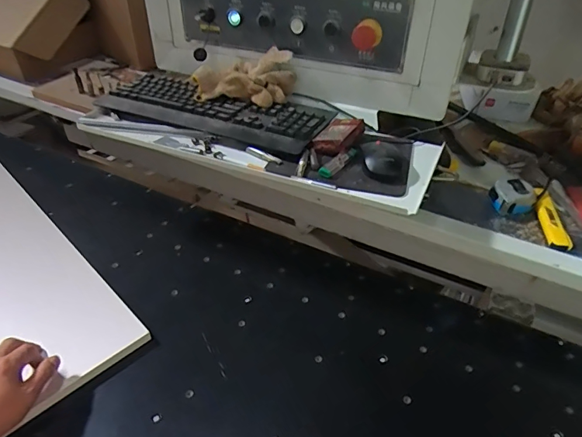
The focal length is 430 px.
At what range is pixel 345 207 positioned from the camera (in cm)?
79.0

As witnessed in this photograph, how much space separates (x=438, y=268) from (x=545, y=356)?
0.49 metres

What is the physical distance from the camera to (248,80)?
0.81m

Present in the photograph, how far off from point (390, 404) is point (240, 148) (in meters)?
0.48

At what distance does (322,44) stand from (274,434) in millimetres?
627

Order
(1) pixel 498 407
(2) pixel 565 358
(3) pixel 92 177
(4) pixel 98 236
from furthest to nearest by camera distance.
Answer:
(3) pixel 92 177
(4) pixel 98 236
(2) pixel 565 358
(1) pixel 498 407

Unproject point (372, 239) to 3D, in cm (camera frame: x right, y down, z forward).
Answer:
(22.8, 5.9, 120.4)

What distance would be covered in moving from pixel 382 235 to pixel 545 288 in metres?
0.40

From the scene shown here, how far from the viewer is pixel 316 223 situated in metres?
1.26

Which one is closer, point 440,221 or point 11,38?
point 440,221

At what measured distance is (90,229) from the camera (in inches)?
38.07

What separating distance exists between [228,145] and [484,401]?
0.58m

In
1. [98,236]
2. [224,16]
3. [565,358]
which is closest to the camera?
[565,358]

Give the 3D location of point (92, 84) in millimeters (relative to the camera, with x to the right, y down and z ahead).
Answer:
(-512, -345, 1110)

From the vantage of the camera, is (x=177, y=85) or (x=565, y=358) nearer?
(x=565, y=358)

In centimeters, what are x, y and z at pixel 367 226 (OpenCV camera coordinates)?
(20.9, 2.1, 117.1)

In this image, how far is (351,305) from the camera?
766 millimetres

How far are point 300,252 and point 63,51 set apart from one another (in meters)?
1.06

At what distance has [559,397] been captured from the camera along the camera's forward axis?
25.37 inches

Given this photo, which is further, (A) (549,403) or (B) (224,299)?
(B) (224,299)

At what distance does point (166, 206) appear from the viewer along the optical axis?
3.272ft

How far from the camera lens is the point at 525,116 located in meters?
0.97

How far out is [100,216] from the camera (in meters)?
0.99
